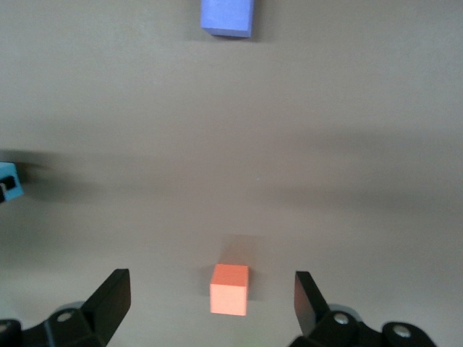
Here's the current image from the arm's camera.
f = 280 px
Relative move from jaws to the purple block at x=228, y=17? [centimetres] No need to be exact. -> right: 1 cm, then up: 23 cm, then forward: 20 cm
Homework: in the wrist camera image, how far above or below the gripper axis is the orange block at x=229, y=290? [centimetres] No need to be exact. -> down: 17 cm
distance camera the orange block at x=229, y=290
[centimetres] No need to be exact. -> about 48 cm
